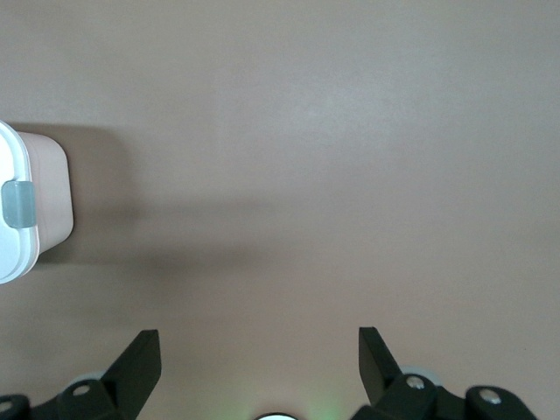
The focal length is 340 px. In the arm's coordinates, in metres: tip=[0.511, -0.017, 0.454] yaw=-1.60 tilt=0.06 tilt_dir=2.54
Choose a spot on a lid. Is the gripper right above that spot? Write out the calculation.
Lid: at (18, 218)
Going straight down, the gripper lands at: (282, 202)
Offset right in the picture: about -0.319 m
Offset up in the picture: about 0.012 m, ignoring height (the point only appears below the landing spot because of the viewpoint)
Picture right, in the arm's axes = (cos(yaw), sin(yaw)) = (cos(-1.60), sin(-1.60)) = (-0.029, -1.000)
Picture up, in the arm's axes = (-sin(yaw), cos(yaw)) = (1.000, -0.029)
Move = offset right * picture right + offset up * picture up = -0.319 * (-0.029, -1.000) + 0.012 * (1.000, -0.029) = (0.021, 0.319) m
New position = tip + move = (0.511, -0.017) + (0.021, 0.319) = (0.532, 0.302) m
Length of the move = sqrt(0.021^2 + 0.319^2) = 0.320 m
Lined up (within 0.02 m)? 0.320 >= 0.02, so no
